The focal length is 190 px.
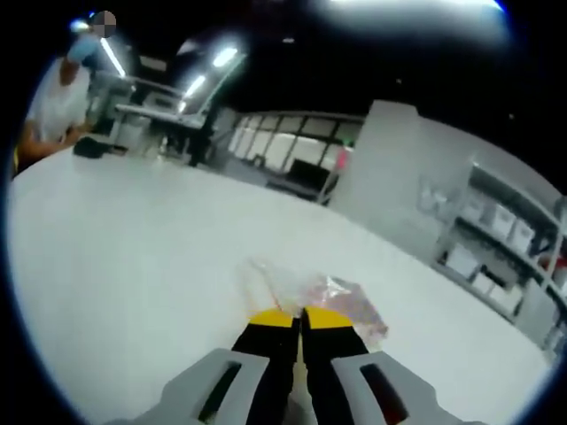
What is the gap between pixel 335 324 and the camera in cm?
8.1

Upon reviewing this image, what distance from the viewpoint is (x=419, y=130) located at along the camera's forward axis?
205.3 cm

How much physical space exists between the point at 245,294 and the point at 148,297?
0.076 metres

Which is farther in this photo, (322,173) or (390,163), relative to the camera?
(322,173)

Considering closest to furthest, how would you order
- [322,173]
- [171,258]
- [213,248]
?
[171,258]
[213,248]
[322,173]

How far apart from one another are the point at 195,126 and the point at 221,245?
15.61 inches

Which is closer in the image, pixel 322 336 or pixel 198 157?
pixel 322 336

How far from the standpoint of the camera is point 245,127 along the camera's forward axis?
4.852m

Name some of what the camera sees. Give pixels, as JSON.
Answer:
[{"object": "resealable bag", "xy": [310, 297]}]

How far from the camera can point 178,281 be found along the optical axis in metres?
0.112

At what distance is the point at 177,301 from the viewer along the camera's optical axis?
9.5 centimetres

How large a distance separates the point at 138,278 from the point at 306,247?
0.248 m

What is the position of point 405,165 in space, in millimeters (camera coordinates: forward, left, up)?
(2190, -1523, 732)

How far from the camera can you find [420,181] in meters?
2.069

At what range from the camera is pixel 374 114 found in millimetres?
2430

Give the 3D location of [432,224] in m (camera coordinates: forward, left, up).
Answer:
(1.917, -1.755, -0.079)

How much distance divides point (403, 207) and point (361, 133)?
129.0cm

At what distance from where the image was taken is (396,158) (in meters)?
2.260
